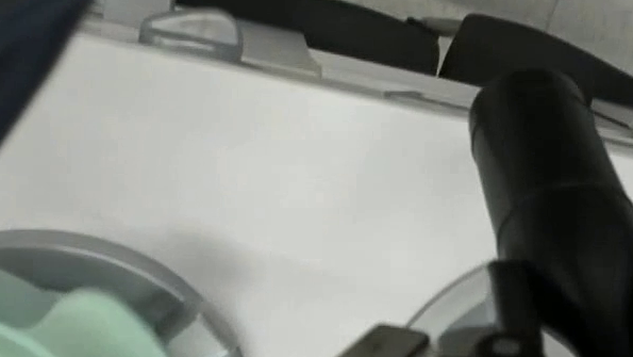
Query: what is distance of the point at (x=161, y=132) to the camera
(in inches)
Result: The camera is 9.8 in from the point at (x=161, y=132).
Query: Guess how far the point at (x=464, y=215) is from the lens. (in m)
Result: It's 0.259 m away.
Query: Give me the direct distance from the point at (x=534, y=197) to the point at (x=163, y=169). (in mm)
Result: Approximately 126 mm.
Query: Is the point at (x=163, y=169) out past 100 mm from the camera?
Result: Yes
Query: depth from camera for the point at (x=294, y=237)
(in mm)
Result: 258 mm or so.
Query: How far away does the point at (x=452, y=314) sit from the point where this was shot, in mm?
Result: Somewhere near 261 mm.
